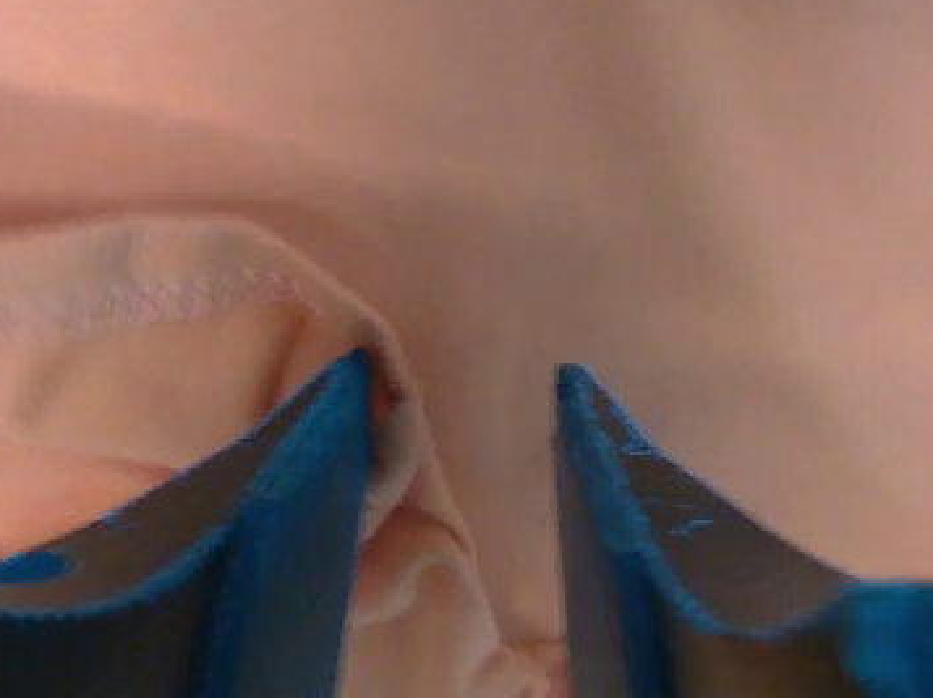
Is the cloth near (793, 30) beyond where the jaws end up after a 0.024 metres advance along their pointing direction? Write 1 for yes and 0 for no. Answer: 1
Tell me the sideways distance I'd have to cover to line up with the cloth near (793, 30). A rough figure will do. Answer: It's 5 centimetres to the right.
